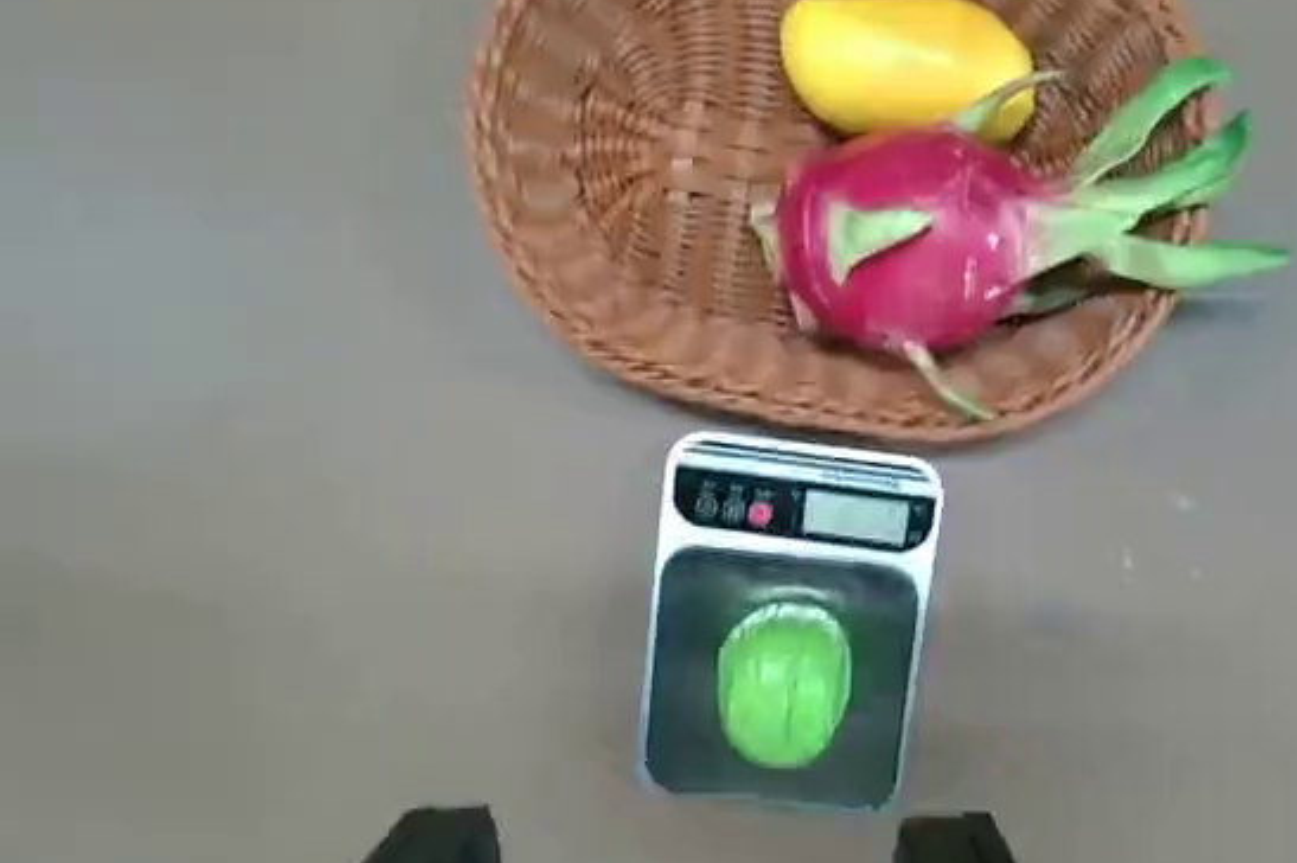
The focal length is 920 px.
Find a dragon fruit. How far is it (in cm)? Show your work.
Position in the image: (909, 238)
Opposite edges: (805, 329), (1249, 131)
Apparent span = √((1249 − 805)² + (329 − 131)²) = 486 px
Physical span ≈ 20.6 cm
Distance from the camera = focal length × physical span ÷ apparent span = 920 × 20.6 ÷ 486 = 39.0 cm
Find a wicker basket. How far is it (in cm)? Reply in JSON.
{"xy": [634, 107], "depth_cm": 47.5}
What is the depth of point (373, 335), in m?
0.507
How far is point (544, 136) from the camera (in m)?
0.463
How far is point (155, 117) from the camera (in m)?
0.496
